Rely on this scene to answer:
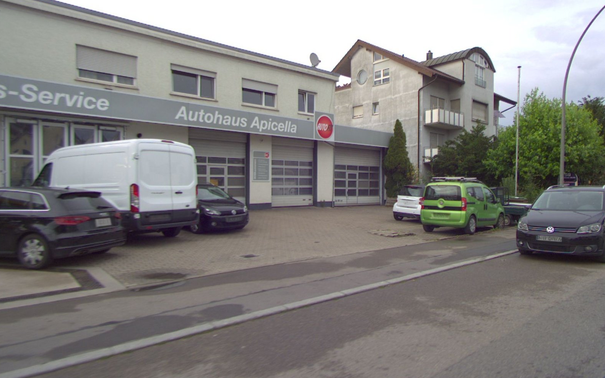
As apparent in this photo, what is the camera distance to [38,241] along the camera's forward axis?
6.85 m

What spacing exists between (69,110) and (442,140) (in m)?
25.3

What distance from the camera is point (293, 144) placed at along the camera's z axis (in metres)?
20.0

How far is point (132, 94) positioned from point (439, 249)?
38.2 ft

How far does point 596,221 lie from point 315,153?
14469 mm

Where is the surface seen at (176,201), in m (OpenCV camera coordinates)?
(-3.15, 0.30, 9.65)

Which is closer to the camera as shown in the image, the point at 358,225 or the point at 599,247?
the point at 599,247

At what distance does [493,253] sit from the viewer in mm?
8760

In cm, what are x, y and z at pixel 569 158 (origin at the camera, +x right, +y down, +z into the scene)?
(1451, -158, 2015)

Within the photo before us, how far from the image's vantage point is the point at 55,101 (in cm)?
1250

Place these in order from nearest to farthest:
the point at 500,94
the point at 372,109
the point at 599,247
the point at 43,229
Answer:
the point at 43,229 < the point at 599,247 < the point at 372,109 < the point at 500,94

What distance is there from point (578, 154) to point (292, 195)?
51.0 feet

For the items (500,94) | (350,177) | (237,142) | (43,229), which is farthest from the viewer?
(500,94)

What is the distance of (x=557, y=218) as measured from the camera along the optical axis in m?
7.97

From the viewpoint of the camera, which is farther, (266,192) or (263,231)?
(266,192)

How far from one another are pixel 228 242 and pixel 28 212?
168 inches

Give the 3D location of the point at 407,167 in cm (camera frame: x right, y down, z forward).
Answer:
(644, -125, 2294)

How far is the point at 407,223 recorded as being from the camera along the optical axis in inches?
589

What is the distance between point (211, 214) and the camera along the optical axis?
1122cm

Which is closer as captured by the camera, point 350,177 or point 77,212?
point 77,212

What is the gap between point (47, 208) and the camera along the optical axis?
6843 millimetres

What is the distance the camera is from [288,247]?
30.6 feet

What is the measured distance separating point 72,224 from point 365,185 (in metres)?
18.4
